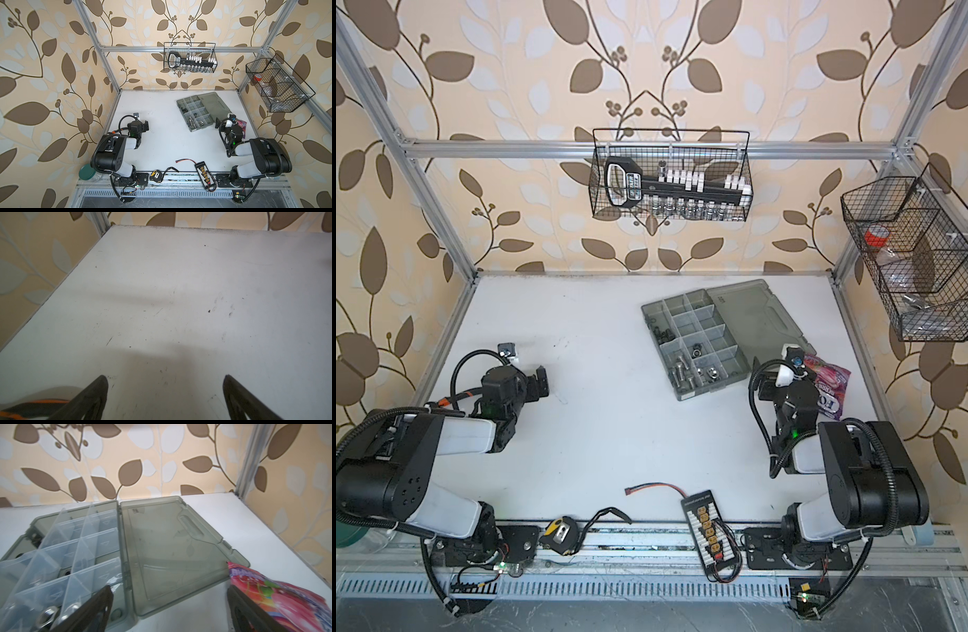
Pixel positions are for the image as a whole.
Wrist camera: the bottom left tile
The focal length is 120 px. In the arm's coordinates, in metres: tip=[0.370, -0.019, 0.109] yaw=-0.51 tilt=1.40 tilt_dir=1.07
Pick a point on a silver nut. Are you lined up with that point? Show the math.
Silver nut: at (46, 614)
Spot straight below the gripper: (171, 630)
Gap right in the picture ≈ -0.180 m
Gap up in the picture ≈ 0.019 m
Picture right, in the arm's axes = (cos(yaw), sin(yaw)) = (cos(-0.51), sin(-0.51)) = (0.873, -0.488)
Picture up, in the arm's axes = (-sin(yaw), cos(yaw)) = (0.488, 0.873)
Move = gap right × picture right + gap up × picture up = -0.180 × (0.873, -0.488) + 0.019 × (0.488, 0.873) = (-0.148, 0.104) m
Target = tip + move = (0.370, -0.019) + (-0.148, 0.104) = (0.222, 0.085) m
Distance to move = √((-0.148)² + 0.104²) = 0.181 m
Lined up (within 0.02 m)? 0.181 ≥ 0.02, so no
